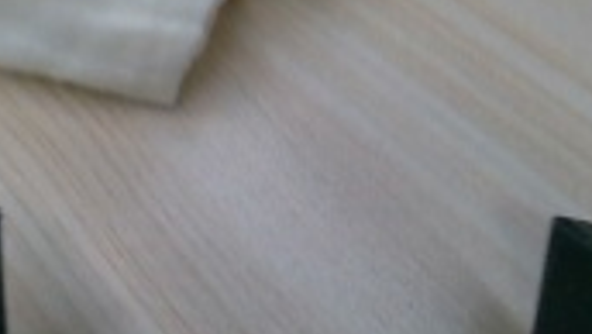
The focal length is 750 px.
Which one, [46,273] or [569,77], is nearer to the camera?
[46,273]

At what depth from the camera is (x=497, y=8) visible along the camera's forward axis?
0.140m

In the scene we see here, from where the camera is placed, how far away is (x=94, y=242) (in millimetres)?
110

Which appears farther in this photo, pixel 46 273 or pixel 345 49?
pixel 345 49

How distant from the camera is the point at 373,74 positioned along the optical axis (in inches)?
5.13

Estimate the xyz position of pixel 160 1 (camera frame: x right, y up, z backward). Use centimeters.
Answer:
(-2.3, 2.8, -12.6)

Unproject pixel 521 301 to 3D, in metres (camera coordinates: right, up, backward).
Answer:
(0.032, -0.020, -0.113)

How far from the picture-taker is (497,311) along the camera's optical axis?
112mm

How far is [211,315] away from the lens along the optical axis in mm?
107

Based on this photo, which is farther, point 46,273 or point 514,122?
point 514,122

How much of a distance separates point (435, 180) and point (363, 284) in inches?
0.85

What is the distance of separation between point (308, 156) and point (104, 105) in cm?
3.5

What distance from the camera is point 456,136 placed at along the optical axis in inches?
4.96

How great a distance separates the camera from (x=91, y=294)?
4.19 inches

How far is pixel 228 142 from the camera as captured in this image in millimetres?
121

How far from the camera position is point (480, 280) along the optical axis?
0.114 m

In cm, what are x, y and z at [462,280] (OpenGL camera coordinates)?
(2.4, -1.7, -11.4)

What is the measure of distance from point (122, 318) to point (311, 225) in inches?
1.25

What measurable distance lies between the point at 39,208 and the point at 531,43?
0.288 ft
